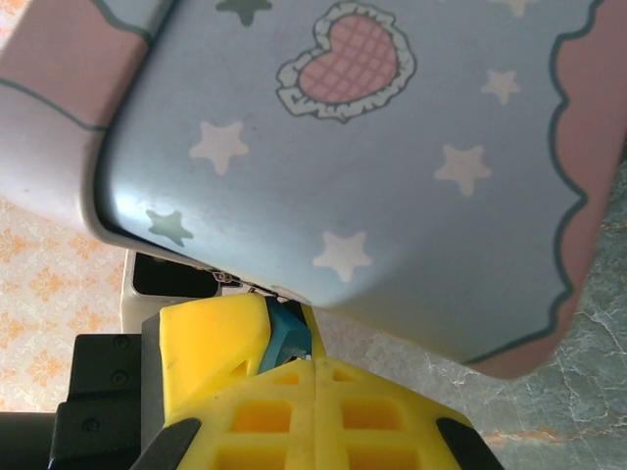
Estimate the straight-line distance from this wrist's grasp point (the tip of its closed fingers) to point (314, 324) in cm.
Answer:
2.3

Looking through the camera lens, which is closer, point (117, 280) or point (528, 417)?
point (528, 417)

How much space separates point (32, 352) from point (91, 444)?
26.03 inches

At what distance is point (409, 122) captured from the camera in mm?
51

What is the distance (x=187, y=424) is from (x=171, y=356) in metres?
0.049

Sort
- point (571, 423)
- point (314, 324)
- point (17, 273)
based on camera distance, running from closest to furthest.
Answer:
1. point (314, 324)
2. point (571, 423)
3. point (17, 273)

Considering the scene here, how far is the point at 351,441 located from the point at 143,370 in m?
0.099

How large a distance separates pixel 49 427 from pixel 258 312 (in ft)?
0.504

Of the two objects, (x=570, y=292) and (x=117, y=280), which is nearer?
(x=570, y=292)

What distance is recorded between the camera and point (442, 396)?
0.222 meters

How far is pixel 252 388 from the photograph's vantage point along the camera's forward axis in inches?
2.93

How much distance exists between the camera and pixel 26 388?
0.633 meters

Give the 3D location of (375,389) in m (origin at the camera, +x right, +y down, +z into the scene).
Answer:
(0.011, 0.030, 0.074)

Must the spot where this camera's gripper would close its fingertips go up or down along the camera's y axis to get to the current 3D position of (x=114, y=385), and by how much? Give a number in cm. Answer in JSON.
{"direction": "down", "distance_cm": 2.4}

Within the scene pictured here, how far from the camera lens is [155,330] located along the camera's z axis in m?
0.123

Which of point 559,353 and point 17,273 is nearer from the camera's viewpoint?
point 559,353

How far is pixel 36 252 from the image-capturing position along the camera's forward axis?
667 millimetres

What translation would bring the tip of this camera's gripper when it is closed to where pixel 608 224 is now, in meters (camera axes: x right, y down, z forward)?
(0.096, -0.038, 0.032)

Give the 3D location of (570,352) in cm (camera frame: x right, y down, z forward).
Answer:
(9.4, 4.5, 14.1)

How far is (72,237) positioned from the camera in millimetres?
686

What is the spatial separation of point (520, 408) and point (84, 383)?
0.178 meters

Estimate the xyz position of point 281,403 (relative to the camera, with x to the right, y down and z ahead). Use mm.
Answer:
(-7, 32, 71)

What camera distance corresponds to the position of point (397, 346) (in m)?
0.274

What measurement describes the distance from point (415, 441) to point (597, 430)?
117 millimetres

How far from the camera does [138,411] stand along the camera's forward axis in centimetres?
14.6

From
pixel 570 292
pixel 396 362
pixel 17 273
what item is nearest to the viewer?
pixel 570 292

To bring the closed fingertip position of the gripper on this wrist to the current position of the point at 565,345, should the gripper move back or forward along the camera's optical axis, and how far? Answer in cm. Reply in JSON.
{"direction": "forward", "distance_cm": 4.9}
